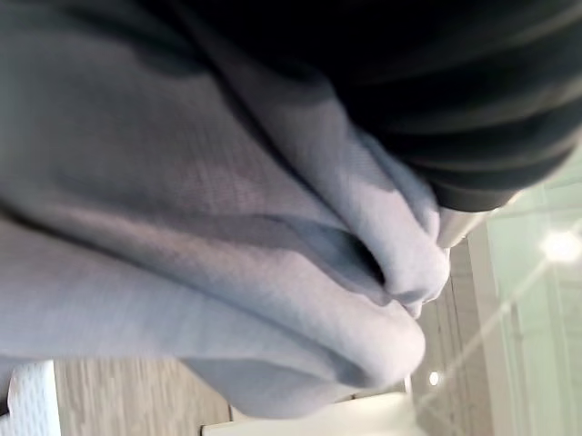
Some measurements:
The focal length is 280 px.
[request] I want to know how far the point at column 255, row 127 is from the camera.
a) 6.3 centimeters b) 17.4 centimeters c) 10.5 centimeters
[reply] a)
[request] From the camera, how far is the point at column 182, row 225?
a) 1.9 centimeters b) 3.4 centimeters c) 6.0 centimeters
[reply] c)
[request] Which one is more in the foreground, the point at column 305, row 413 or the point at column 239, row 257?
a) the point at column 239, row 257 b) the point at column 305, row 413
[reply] a)
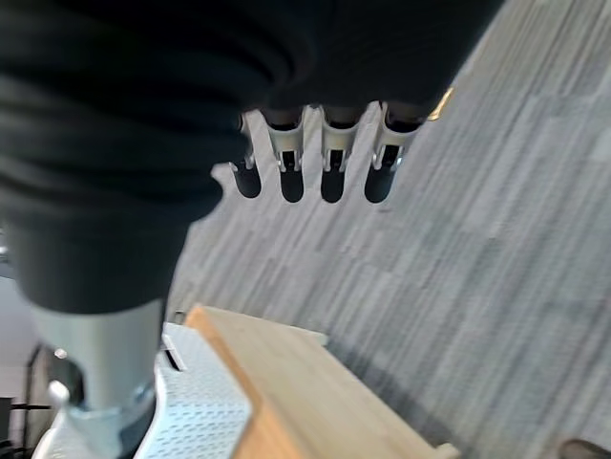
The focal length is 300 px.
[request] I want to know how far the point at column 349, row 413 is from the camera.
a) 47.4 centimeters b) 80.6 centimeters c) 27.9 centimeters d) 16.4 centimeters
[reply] a)
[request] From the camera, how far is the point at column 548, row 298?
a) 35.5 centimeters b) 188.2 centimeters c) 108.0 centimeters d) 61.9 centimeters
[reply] d)
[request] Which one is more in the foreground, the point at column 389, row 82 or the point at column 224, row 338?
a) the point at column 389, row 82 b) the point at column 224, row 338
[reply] a)
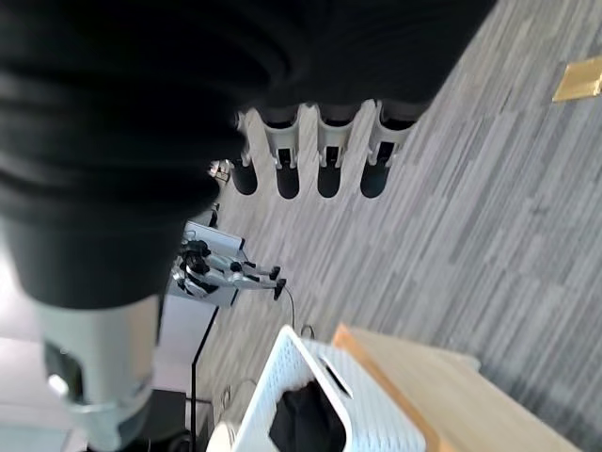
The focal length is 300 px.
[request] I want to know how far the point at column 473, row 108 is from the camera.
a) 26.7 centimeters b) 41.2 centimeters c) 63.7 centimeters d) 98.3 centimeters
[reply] d)
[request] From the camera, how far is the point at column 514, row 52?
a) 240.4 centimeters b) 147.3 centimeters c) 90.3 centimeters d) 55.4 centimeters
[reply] c)
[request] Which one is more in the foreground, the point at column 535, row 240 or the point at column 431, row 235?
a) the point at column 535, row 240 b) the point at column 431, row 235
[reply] a)
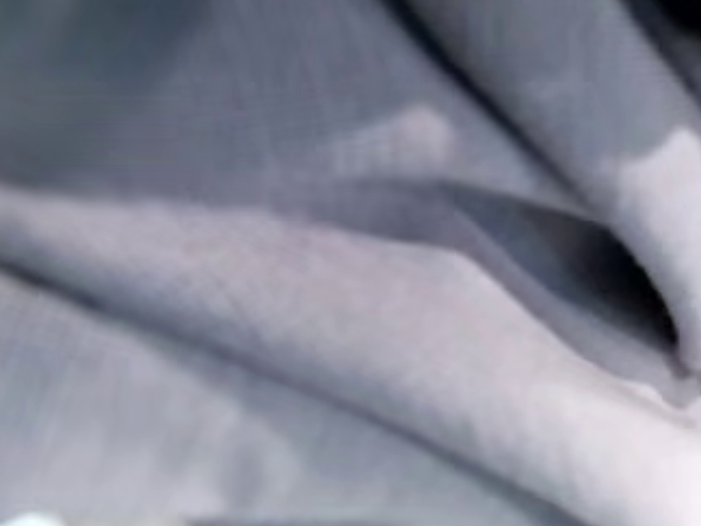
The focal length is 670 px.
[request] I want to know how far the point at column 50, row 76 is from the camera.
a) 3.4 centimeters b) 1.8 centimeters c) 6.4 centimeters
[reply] c)
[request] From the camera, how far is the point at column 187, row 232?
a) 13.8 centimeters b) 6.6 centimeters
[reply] b)
